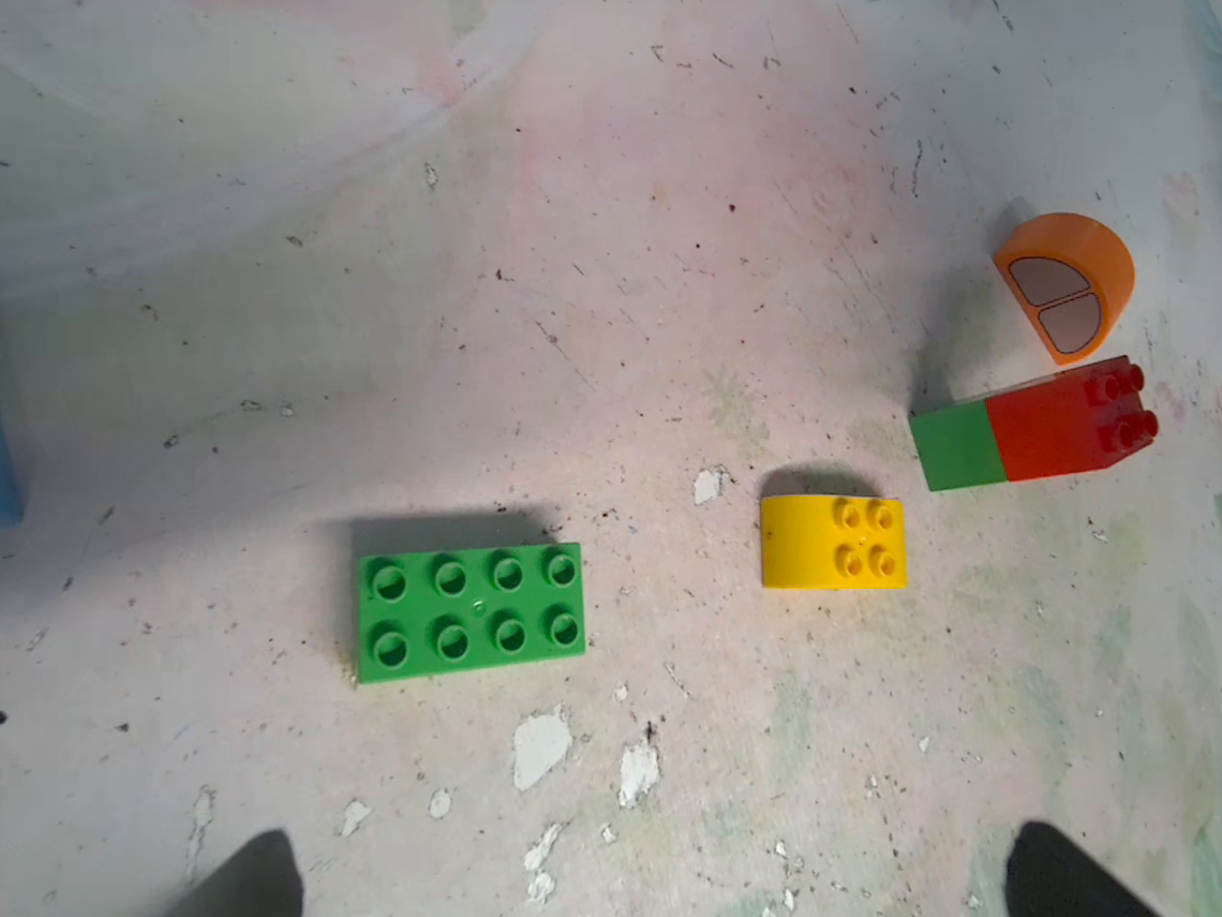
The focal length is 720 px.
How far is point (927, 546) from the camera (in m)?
0.308
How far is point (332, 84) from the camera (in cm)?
22.6
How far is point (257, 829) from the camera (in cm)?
18.9
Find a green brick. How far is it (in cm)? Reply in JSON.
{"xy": [478, 608], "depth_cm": 20.2}
